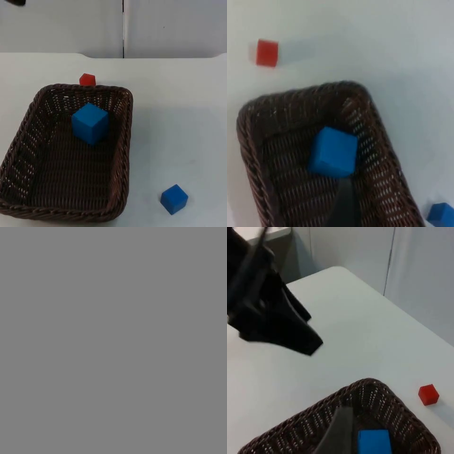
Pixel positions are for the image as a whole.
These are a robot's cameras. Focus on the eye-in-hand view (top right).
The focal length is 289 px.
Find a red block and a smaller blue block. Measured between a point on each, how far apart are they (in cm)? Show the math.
Red block: at (266, 52), depth ≈ 42.3 cm
Smaller blue block: at (441, 215), depth ≈ 42.7 cm
Gap in the image plane ≈ 34.8 cm
Depth gap = 42.7 − 42.3 = 0.4 cm
Distance = √(gap in the image plane² + depth gap²) = √(34.8² + 0.4²) = 34.8 cm
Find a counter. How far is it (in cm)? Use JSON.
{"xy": [393, 51], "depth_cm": 53.9}
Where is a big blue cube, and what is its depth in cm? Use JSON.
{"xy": [333, 151], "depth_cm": 36.4}
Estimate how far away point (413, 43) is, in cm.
56.0
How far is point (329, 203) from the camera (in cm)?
39.8
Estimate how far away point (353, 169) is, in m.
0.365
